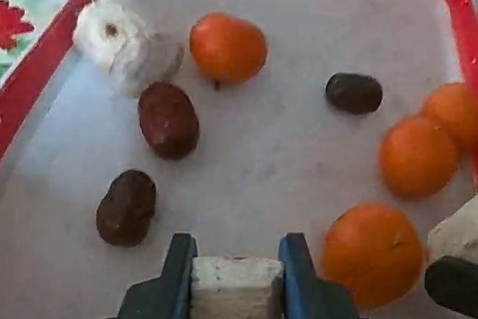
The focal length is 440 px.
- On a slide of this picture viewed from its printed side, which way from the pale cut chunk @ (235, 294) is the pale peeled fruit @ (113, 35), right or left?
- left
- In a depth map coloured red for near and blue for far, would the pale cut chunk be bluer than the pale peeled fruit @ (113, 35)?
- no
- Rotate this picture by 180°. Which side is the pale cut chunk on relative to the pale peeled fruit @ (113, 35), left or right?
- left
- In 'the pale peeled fruit @ (113, 35) is ___ the camera than the pale cut chunk', which phrase, closer to or farther from, would make the sentence right?
- farther from
- If you read the image row by row starting at the top edge, which of the pale peeled fruit @ (113, 35) or the pale cut chunk comes up first?
- the pale peeled fruit
- Scrolling through this picture from its lower end, which of the pale cut chunk or the pale peeled fruit @ (113, 35) do you come across first?
- the pale cut chunk
